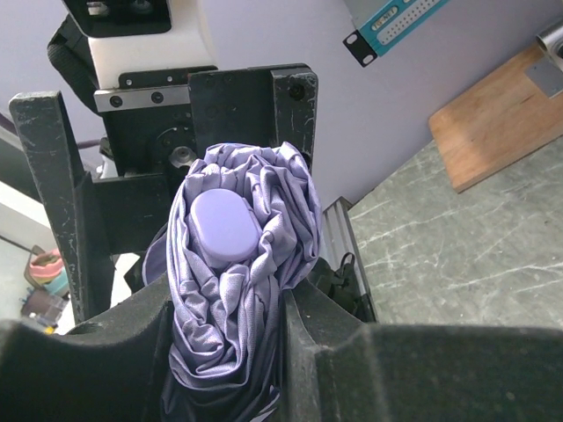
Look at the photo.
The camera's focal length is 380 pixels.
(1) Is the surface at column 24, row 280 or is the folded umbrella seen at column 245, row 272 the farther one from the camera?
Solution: the surface at column 24, row 280
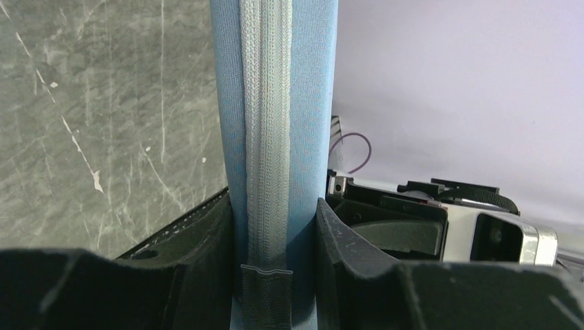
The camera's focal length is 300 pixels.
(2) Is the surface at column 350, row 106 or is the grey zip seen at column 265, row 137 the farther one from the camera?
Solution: the surface at column 350, row 106
